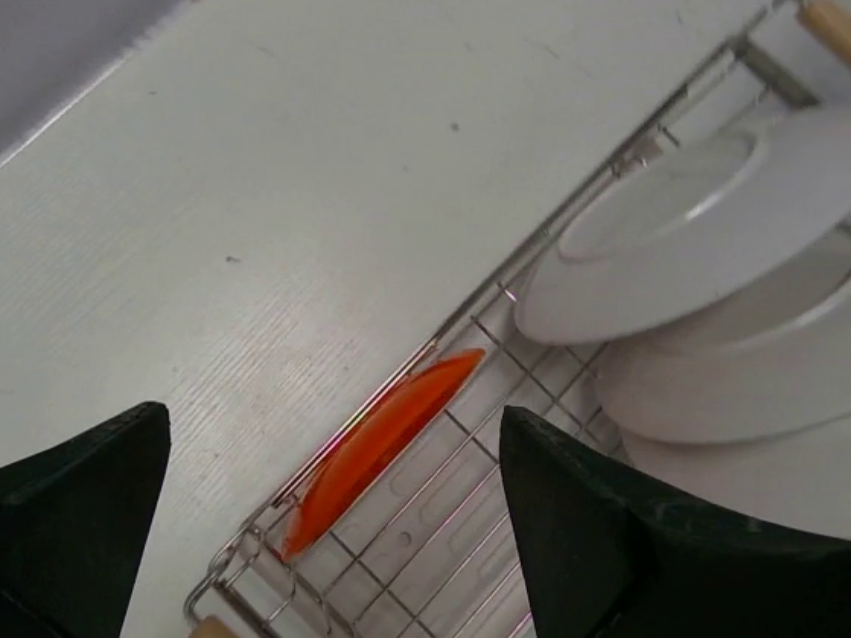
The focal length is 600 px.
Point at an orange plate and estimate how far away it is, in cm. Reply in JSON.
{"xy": [402, 413], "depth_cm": 27.2}
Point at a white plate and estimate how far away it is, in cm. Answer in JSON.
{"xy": [696, 224], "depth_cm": 27.5}
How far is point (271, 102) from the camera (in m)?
0.461
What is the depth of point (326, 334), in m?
0.434
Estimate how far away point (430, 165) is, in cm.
46.6
